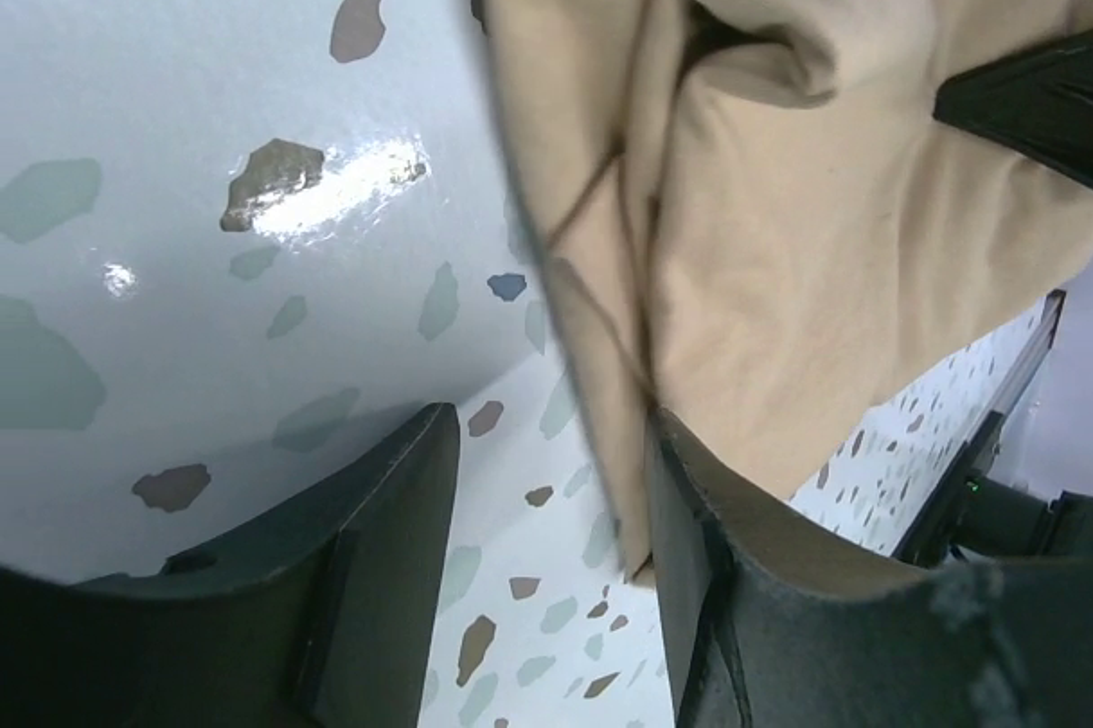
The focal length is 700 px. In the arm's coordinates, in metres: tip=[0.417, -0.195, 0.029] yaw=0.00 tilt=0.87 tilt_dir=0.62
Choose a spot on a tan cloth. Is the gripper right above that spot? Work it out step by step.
Tan cloth: at (777, 241)
Spot straight below the gripper: (493, 387)
Gap right in the image ≈ 0.086 m
Gap up in the image ≈ 0.022 m
Image right, in the arm's axes = (cos(yaw), sin(yaw)) = (cos(0.00), sin(0.00)) = (1.000, 0.000)
Image up, in the arm's axes = (-sin(yaw), cos(yaw)) = (0.000, 1.000)
Move = gap right * image right + gap up * image up = 0.086 * (1.000, 0.000) + 0.022 * (0.000, 1.000) = (0.086, 0.022) m
Target = tip + move = (0.417, -0.195) + (0.086, 0.022) = (0.503, -0.173) m
Distance to move = sqrt(0.086^2 + 0.022^2) = 0.089 m
Lined up (within 0.02 m)? 0.089 >= 0.02, so no
